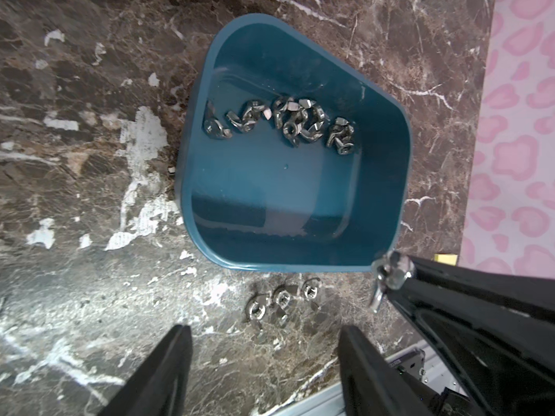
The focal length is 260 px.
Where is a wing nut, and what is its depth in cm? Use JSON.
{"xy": [389, 276], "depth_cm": 12.0}
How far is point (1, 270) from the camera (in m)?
0.16
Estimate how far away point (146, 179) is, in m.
0.20
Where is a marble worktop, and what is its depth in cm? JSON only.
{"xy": [20, 167], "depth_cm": 16.4}
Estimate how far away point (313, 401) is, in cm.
33.7
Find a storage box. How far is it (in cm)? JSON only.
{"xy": [263, 203], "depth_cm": 26.1}
